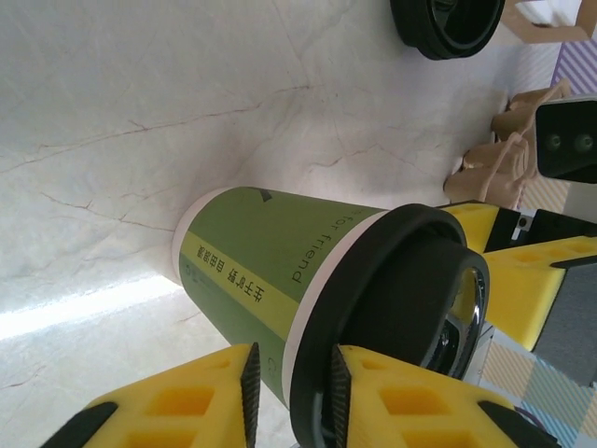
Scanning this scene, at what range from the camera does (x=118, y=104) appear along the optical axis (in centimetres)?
14.2

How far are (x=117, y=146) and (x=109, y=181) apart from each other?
15mm

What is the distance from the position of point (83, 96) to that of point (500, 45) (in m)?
0.391

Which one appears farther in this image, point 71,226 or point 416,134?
point 416,134

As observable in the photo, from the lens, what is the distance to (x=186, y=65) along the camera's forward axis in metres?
0.156

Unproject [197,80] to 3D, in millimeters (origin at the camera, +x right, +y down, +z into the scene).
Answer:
(-43, -64, 162)

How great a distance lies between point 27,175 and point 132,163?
0.122 ft

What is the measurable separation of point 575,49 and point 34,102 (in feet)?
2.300

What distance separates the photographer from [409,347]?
0.289 feet

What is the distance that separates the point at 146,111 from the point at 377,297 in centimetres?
11.9

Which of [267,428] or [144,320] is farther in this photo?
[267,428]

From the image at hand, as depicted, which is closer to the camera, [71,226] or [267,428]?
[71,226]

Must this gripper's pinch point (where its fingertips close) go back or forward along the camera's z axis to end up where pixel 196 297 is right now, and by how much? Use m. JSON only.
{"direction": "forward", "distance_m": 0.063}

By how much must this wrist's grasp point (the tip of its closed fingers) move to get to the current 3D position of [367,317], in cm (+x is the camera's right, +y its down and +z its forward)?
(1.8, -1.1, 0.1)

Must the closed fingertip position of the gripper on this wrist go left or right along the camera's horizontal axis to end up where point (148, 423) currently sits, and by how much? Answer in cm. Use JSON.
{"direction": "left", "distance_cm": 2.4}

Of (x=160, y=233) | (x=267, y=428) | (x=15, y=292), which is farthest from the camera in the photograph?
(x=267, y=428)

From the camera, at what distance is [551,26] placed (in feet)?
1.164

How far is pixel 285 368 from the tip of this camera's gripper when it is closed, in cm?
0.7

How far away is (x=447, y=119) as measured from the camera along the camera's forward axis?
0.330m

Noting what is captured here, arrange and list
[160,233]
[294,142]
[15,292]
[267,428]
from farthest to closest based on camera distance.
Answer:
[267,428]
[294,142]
[160,233]
[15,292]

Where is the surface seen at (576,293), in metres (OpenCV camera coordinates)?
(0.106, 0.026, 0.136)

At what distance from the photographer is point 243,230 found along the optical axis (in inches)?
5.34

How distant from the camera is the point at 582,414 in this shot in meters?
0.582

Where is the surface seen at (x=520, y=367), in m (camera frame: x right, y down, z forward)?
(0.419, 0.261, 0.667)

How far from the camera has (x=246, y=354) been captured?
82 millimetres

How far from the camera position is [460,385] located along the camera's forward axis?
69mm

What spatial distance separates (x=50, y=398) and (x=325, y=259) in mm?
141
